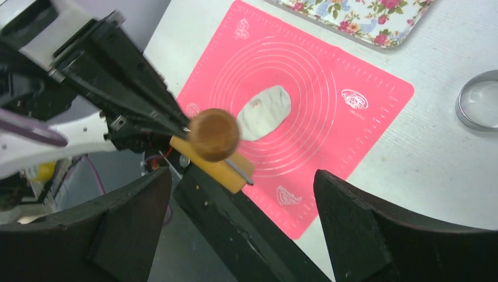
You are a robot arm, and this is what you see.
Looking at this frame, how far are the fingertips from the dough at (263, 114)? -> 0.335m away.
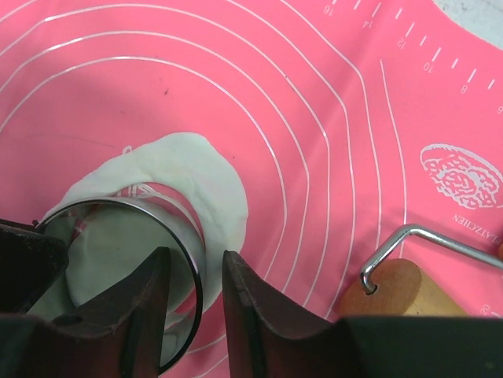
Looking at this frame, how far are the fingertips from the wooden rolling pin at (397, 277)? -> 0.081m away.
